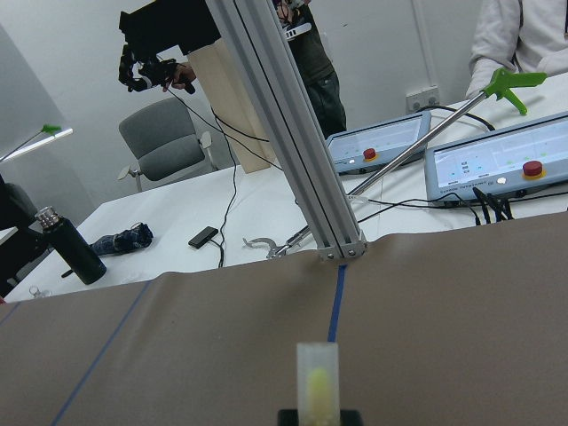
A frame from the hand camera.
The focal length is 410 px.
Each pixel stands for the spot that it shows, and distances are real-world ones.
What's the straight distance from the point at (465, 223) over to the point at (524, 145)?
About 0.218m.
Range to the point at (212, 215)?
The depth is 1.178m.
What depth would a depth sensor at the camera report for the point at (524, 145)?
Looks like 0.790m.
